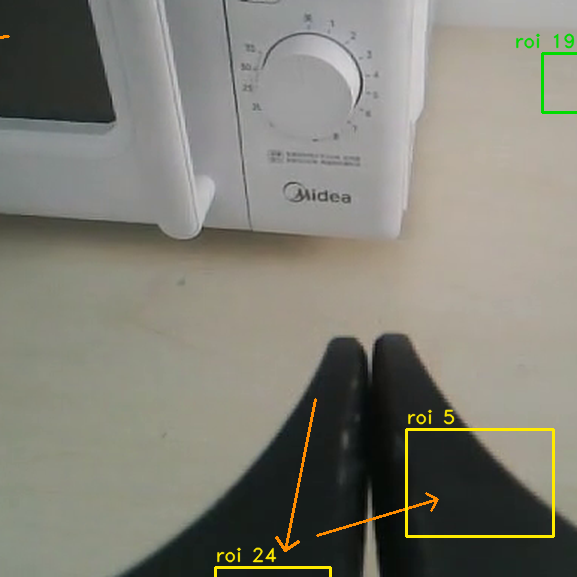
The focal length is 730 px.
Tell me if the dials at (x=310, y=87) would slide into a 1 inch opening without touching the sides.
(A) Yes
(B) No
(B) No
